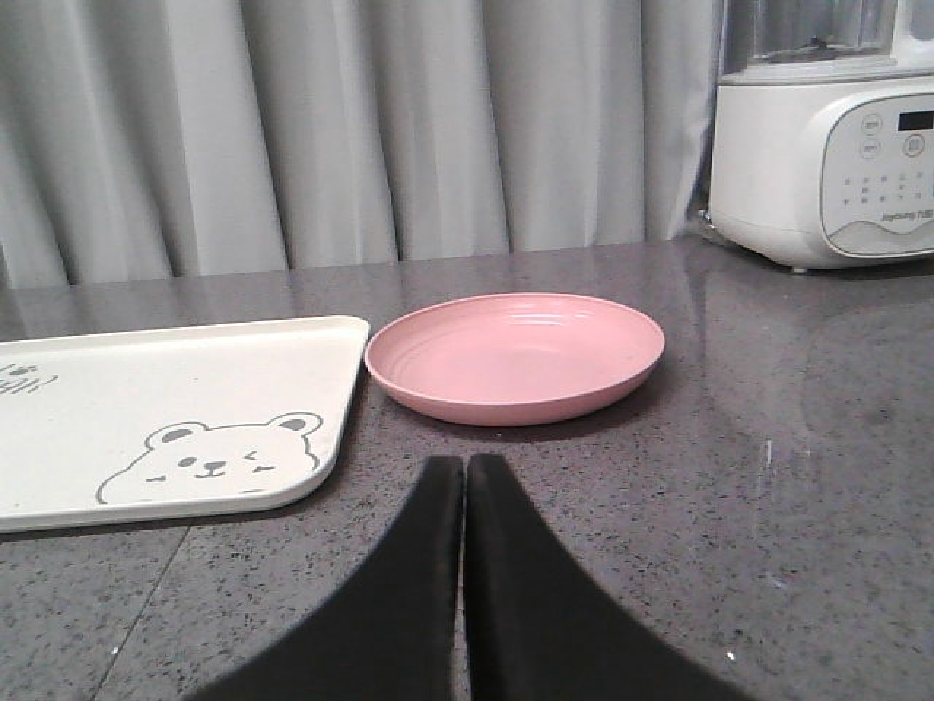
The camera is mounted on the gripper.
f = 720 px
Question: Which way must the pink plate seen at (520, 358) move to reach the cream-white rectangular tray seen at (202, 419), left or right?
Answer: left

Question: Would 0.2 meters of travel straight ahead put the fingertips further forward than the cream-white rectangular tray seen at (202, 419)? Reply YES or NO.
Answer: NO

